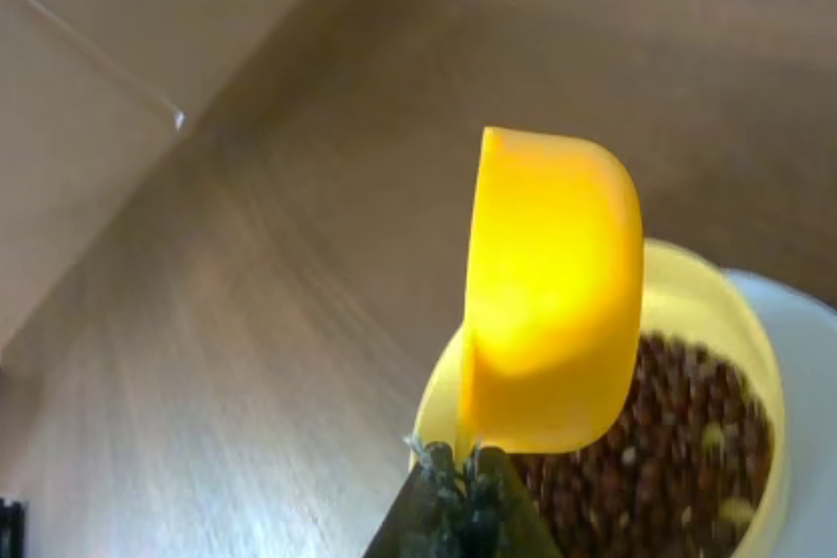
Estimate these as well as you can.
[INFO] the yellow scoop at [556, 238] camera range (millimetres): 109
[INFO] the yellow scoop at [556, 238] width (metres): 0.029
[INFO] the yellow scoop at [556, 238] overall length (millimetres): 58
